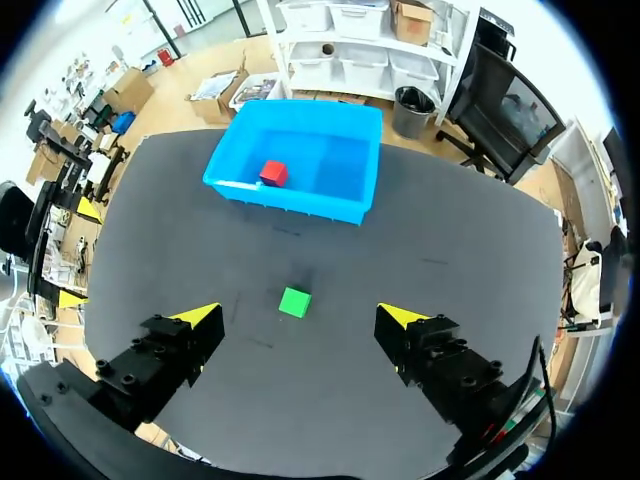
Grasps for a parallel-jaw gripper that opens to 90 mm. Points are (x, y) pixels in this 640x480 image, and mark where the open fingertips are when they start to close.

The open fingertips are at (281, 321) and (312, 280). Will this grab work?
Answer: Yes

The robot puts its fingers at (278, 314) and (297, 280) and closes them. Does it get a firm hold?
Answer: Yes

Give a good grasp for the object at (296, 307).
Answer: [[279, 294], [316, 308]]

